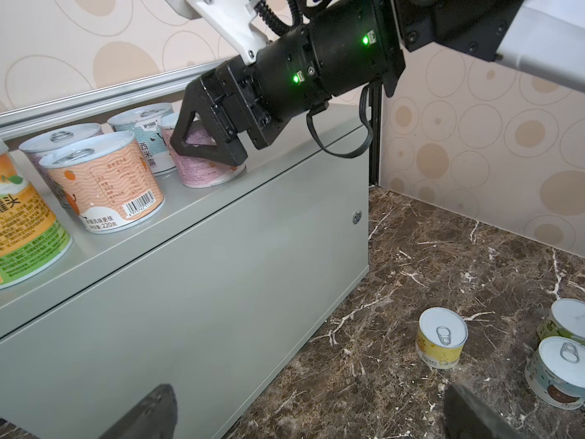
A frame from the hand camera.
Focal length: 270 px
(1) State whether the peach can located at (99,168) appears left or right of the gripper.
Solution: left
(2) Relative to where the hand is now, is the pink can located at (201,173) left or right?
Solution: left
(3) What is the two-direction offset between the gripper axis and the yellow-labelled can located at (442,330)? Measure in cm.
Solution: 22.6 centimeters to the right, 24.1 centimeters down
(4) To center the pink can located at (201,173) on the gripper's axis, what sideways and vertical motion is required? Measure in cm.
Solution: 11.1 centimeters to the left, 2.0 centimeters up
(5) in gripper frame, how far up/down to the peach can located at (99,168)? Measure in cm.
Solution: 3.9 centimeters up
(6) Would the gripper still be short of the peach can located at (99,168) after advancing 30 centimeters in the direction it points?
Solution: no
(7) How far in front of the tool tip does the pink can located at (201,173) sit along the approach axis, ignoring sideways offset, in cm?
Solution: approximately 22.6 centimeters
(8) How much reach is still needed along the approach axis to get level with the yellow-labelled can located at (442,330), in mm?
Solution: approximately 283 millimeters
